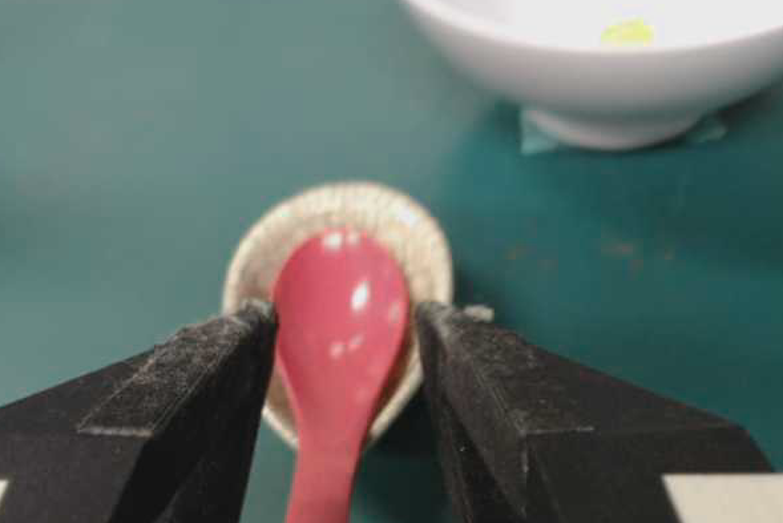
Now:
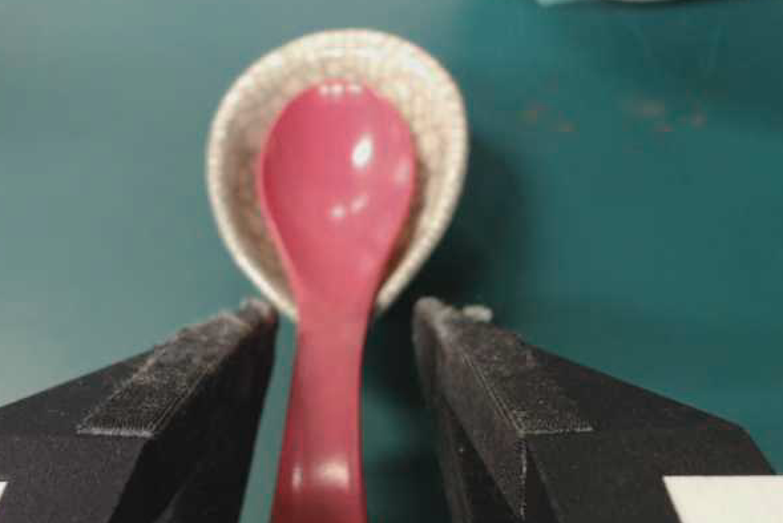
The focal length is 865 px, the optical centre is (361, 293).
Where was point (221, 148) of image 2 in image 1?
[235, 291]
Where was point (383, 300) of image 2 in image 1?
[376, 429]
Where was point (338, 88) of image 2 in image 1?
[339, 237]
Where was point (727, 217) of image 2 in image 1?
[696, 346]
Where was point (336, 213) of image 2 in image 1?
[336, 352]
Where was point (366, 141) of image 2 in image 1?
[363, 285]
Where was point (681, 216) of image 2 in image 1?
[653, 345]
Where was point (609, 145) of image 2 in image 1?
[587, 281]
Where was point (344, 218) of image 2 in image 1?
[343, 356]
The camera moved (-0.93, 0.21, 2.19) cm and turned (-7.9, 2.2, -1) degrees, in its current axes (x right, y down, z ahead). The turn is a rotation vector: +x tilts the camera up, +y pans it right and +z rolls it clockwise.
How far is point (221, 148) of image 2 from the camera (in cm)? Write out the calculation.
In image 1: (235, 291)
Lens distortion: small
Corrected for the turn = (235, 291) rotated by (7.9, -2.2, 1) degrees = (200, 168)
Disparity in x = 200 - 221 = -21 px
Pixels from centre = 200 - 361 = -161 px
Depth = (focal length * move right - pixels from centre * move ahead) / disparity = (865 * (-0.93) - (-161) * 2.19) / (-21) = (-804.45 - (-352.59)) / (-21) = -451.86 / (-21) = 21.5 cm
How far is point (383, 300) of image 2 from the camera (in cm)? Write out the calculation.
In image 1: (376, 429)
Lens distortion: small
Corrected for the turn = (376, 429) rotated by (7.9, -2.2, 1) degrees = (341, 309)
Disparity in x = 341 - 383 = -42 px
Pixels from centre = 341 - 361 = -20 px
Depth = (focal length * move right - pixels from centre * move ahead) / disparity = (865 * (-0.93) - (-20) * 2.19) / (-42) = (-804.45 - (-43.8)) / (-42) = -760.65 / (-42) = 18.1 cm
